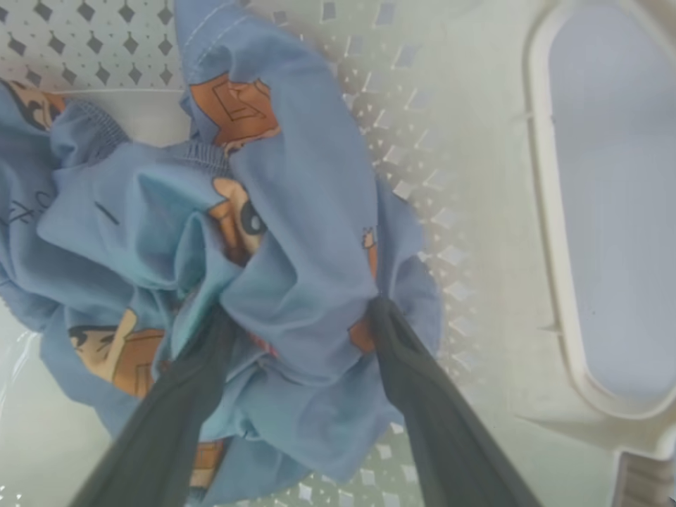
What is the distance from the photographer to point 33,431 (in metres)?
0.155

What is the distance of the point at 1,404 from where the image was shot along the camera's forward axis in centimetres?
15.0

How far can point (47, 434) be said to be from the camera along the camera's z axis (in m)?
0.158

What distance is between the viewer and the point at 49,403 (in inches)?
6.29

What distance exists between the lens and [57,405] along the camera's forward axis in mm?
161

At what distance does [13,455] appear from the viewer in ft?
0.493
